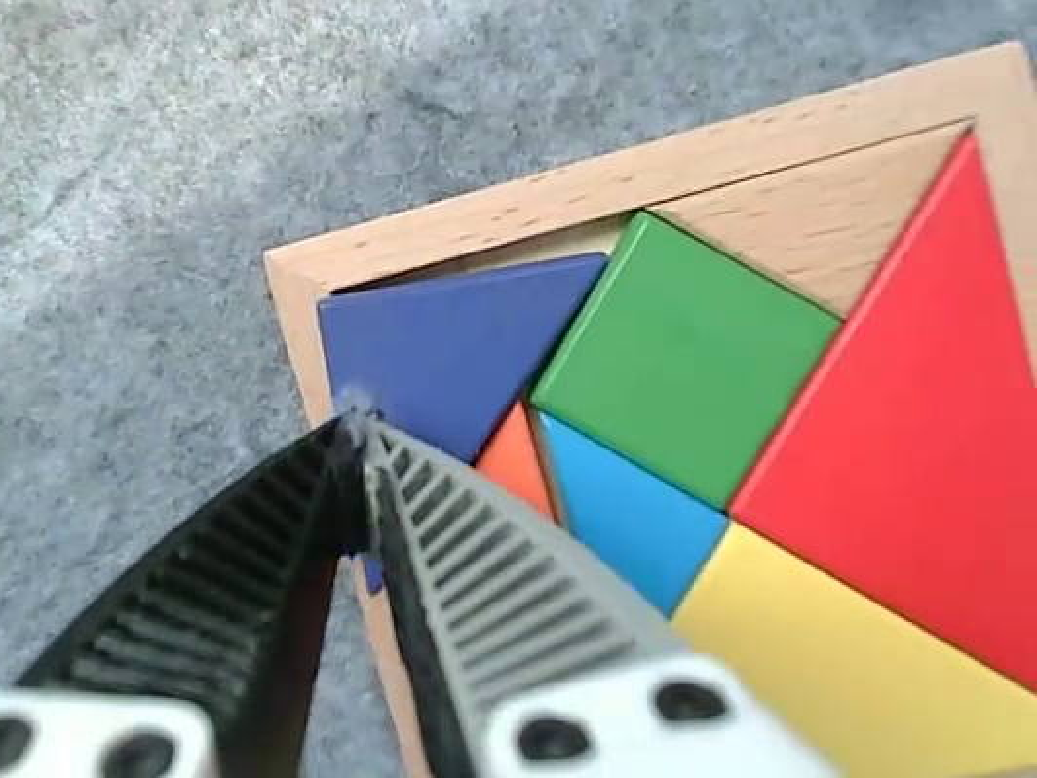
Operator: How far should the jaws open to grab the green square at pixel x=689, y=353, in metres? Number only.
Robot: 0.03
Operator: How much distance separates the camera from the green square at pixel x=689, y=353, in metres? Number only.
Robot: 0.14
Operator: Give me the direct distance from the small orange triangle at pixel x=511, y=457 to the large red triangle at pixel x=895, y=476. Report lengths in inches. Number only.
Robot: 2
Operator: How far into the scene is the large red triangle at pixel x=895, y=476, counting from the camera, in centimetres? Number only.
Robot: 13
